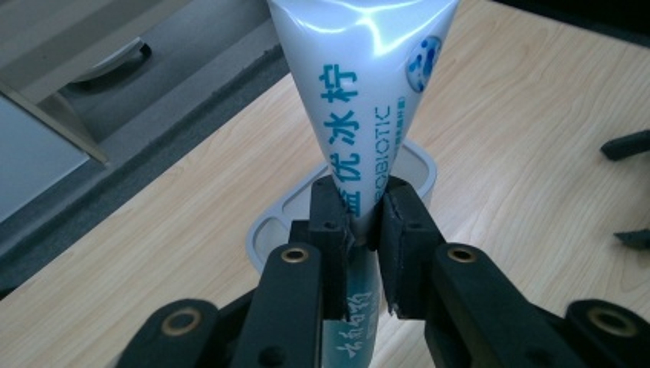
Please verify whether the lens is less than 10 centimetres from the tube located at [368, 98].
yep
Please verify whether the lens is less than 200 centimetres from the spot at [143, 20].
yep
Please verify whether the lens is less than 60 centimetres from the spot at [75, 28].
nope
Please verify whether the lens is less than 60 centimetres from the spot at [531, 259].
yep
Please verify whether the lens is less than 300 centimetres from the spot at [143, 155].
yep
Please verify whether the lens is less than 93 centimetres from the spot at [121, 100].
nope
